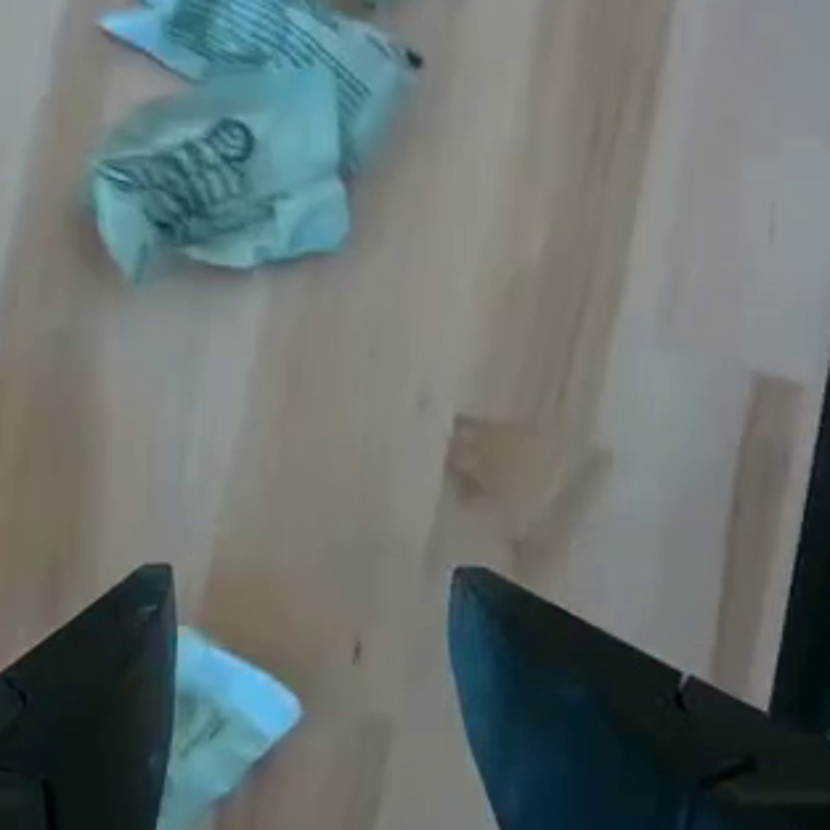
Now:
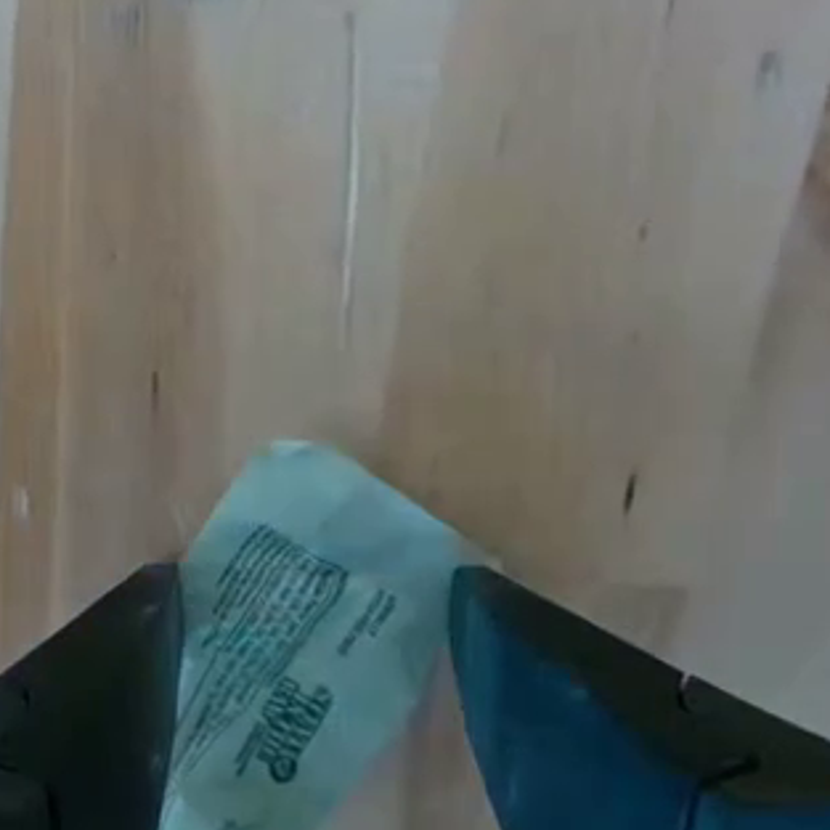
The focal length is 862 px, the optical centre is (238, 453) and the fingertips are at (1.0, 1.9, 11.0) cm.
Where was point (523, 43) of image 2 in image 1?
[294, 380]
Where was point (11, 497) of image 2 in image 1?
out of view
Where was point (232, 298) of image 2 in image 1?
[111, 520]
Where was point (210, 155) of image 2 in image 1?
[104, 429]
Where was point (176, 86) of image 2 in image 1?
[86, 385]
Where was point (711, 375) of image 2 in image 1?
[400, 579]
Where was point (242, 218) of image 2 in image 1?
[122, 470]
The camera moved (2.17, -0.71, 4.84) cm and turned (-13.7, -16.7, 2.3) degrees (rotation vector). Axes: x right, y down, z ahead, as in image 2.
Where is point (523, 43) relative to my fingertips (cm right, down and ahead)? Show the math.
Match in image 1: (294, 380)
Lens distortion: small
Corrected for the turn = (294, 380) rotated by (13.7, 16.7, -2.3) degrees = (563, 142)
Shift in y = 142 - 43 = 99 px
Pixels from centre = 142 - 453 = -311 px
Depth = (focal length · move down - pixels from centre · move ahead) / shift = (862 · (-0.71) - (-311) · 4.84) / 99 = (-612.02 - (-1505.24)) / 99 = 893.22 / 99 = 9.0 cm
Right of the camera = (x - centre x) · depth / focal length = (523 - 238) · 9.0 / 862 = 3.0 cm
Down from the camera = (y - centre y) · depth / focal length = (43 - 453) · 9.0 / 862 = -4.3 cm
Offset = (right, down, depth) - fingertips = (3.0, -4.3, 9.0) - (1.0, 1.9, 11.0) = (2.0, -6.2, -2.0) cm
Is that point where the fingertips would close? no
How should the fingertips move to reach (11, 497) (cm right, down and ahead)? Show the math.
Match in image 1: out of view, so can't triangulate
Depth ≈ 10.3 cm
Right of the camera = (x - centre x) · depth / focal length = (11 - 238) · 10.3 / 862 = -2.7 cm
Down from the camera = (y - centre y) · depth / focal length = (497 - 453) · 10.3 / 862 = 0.5 cm
Offset = (right, down, depth) - fingertips = (-2.7, 0.5, 10.3) - (1.0, 1.9, 11.0) = (-3.7, -1.4, -0.7) cm
Is that point where the fingertips would close? maybe
